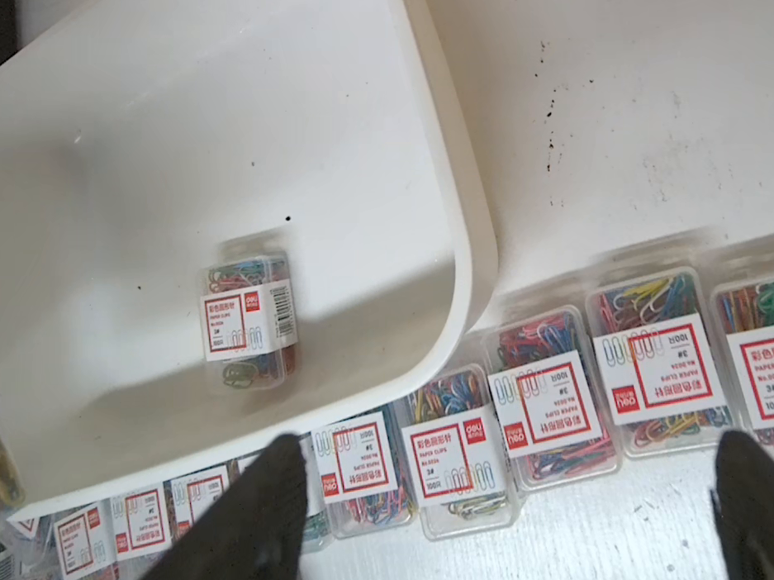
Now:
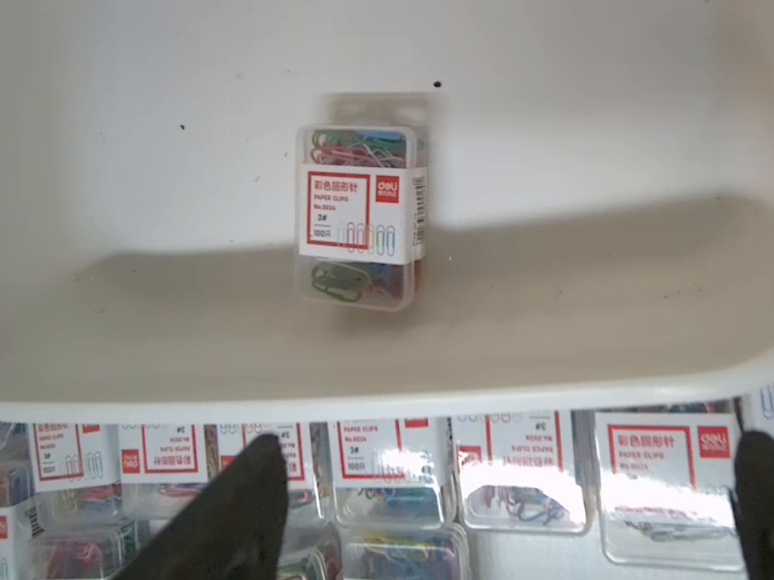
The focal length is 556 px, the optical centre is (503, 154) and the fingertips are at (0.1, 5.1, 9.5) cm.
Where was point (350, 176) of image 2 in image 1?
[229, 297]
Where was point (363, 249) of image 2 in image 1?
[244, 347]
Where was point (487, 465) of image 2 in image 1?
[341, 485]
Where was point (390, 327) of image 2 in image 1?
[277, 400]
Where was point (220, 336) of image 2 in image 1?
[168, 434]
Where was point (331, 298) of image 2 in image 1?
[234, 388]
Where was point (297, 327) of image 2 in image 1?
[222, 415]
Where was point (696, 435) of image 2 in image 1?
[463, 428]
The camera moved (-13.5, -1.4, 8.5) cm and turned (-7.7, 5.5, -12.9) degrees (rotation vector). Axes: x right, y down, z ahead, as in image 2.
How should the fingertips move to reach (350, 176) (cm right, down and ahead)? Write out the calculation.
Match in image 1: (229, 297)
Lens distortion: small
Without the rotation = (229, 297) rotated by (7.7, -5.5, 12.9) degrees = (147, 153)
Shift in x = 147 - 350 = -203 px
Pixels from centre = 147 - 503 = -356 px
Depth = (focal length × move right - pixels from centre × move ahead) / shift = (556 × (-13.5) - (-356) × 8.5) / (-203) = (-7506 - (-3026)) / (-203) = -4480 / (-203) = 22.1 cm
Right of the camera = (x - centre x) × depth / focal length = (350 - 503) × 22.1 / 556 = -6.1 cm
Down from the camera = (y - centre y) × depth / focal length = (176 - 154) × 22.1 / 556 = 0.9 cm
Offset = (right, down, depth) - fingertips = (-6.1, 0.9, 22.1) - (0.1, 5.1, 9.5) = (-6.2, -4.2, 12.6) cm
Would the fingertips close on that exact spot? no
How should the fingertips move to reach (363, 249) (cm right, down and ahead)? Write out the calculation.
Match in image 1: (244, 347)
Lens distortion: small
Without the rotation = (244, 347) rotated by (7.7, -5.5, 12.9) degrees = (155, 206)
Shift in x = 155 - 363 = -208 px
Pixels from centre = 155 - 503 = -348 px
Depth = (focal length × move right - pixels from centre × move ahead) / shift = (556 × (-13.5) - (-348) × 8.5) / (-208) = (-7506 - (-2958)) / (-208) = -4548 / (-208) = 21.9 cm
Right of the camera ≈ -5.5 cm
Down from the camera ≈ 3.5 cm
Offset = (right, down, depth) - fingertips = (-5.5, 3.5, 21.9) - (0.1, 5.1, 9.5) = (-5.6, -1.6, 12.4) cm
Would the fingertips close on that exact spot? no
